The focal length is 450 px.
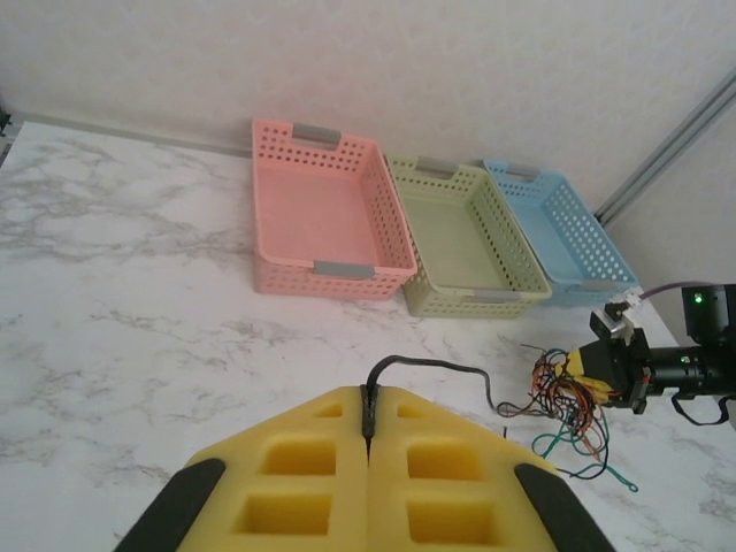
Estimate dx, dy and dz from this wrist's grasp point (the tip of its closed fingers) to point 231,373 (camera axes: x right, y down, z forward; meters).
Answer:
(-0.154, 0.082, 0.414)

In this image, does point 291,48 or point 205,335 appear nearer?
point 205,335

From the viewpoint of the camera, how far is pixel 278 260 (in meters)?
0.528

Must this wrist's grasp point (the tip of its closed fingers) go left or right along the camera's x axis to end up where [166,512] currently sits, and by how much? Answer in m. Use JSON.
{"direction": "left", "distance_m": 0.025}

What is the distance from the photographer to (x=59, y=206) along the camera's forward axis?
1.868ft

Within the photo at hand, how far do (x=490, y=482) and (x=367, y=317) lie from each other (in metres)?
0.567

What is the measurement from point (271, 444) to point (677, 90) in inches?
40.77

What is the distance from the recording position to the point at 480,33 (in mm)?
676

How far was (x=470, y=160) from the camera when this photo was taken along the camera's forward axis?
0.881 m

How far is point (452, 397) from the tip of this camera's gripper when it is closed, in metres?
0.524

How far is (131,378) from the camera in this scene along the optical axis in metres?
0.468

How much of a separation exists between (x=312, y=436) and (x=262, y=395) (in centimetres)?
46.1

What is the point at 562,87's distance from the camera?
2.562 ft

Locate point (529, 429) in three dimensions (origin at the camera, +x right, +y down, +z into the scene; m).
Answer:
(0.220, 0.207, 0.599)

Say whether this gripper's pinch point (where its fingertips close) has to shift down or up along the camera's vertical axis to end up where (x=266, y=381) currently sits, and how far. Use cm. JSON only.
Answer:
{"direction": "down", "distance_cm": 9.3}

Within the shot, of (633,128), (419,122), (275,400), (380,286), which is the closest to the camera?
(275,400)

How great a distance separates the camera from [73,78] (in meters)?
0.640

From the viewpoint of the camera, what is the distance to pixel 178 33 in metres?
0.613

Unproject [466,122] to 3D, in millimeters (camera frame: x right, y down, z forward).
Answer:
(181, -274, 805)

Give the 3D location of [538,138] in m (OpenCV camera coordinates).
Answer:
(0.335, -0.264, 0.865)

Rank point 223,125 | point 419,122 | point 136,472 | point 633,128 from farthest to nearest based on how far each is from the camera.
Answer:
point 633,128, point 419,122, point 223,125, point 136,472

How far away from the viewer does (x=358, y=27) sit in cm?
64.0

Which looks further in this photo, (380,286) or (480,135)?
(480,135)

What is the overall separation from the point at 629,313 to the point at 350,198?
17.84 inches

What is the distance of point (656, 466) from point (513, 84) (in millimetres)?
631

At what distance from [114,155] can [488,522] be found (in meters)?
0.740
